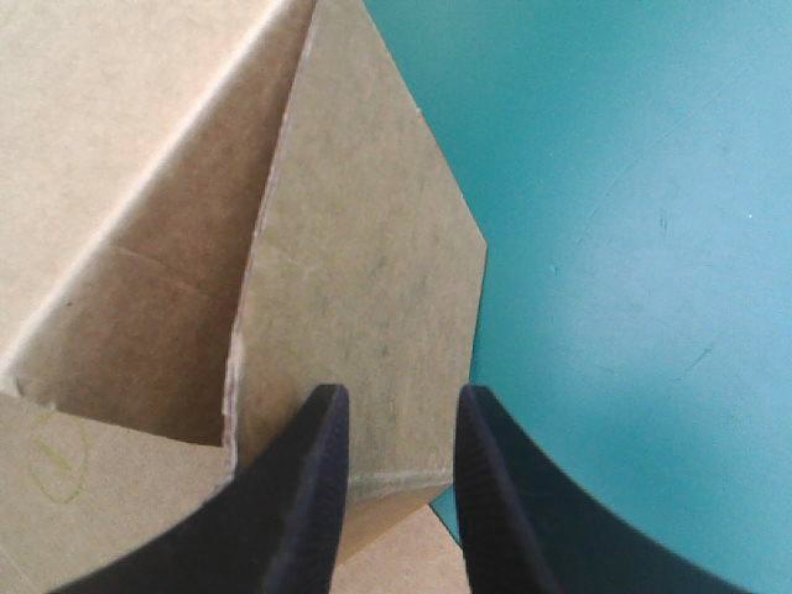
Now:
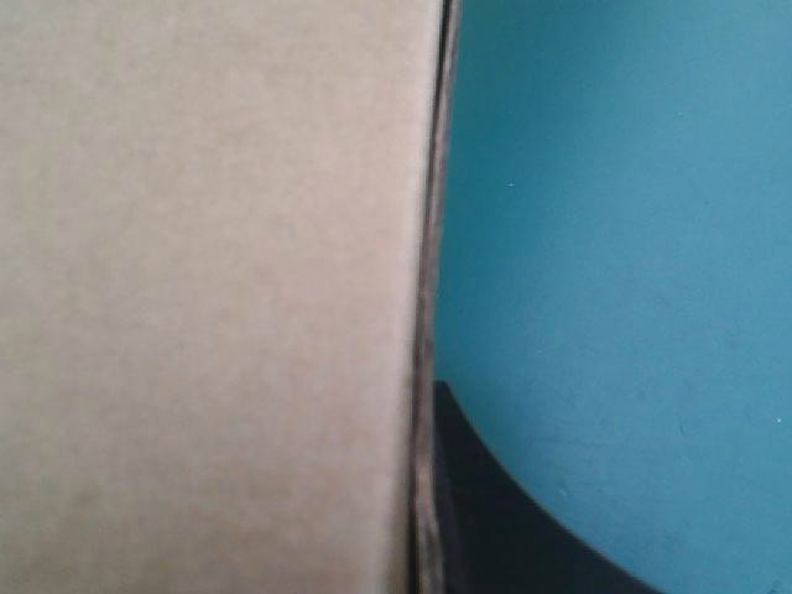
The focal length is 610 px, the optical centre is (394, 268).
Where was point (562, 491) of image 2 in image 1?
[551, 267]
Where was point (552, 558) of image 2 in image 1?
on the gripper
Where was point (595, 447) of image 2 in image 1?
[585, 234]
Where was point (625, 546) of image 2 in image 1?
[595, 309]
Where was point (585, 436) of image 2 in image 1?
[578, 225]
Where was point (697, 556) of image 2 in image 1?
[653, 319]
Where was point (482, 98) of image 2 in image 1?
out of view
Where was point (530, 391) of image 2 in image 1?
[537, 188]
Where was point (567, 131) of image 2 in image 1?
out of view
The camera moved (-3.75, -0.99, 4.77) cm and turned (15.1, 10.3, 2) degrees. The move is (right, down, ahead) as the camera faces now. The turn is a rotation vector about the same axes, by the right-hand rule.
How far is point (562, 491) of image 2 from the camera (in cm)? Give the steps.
In image 1: (551, 267)
Lens distortion: small
With the camera's turn undone = (551, 267) rotated by (-15.1, -10.3, -2) degrees = (443, 426)
Parallax in x = 443 − 562 = -119 px
Pixels from centre = 443 − 394 = 49 px
Depth = (focal length × move right − pixels from centre × move ahead) ÷ parallax = (610 × (-3.75) − 49 × 4.77) ÷ (-119) = (-2287.5 − 233.73) ÷ (-119) = -2521.23 ÷ (-119) = 21.2 cm
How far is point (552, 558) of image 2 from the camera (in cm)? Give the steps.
In image 1: it moves with the camera, so can't triangulate
Estimated depth ≈ 6.6 cm
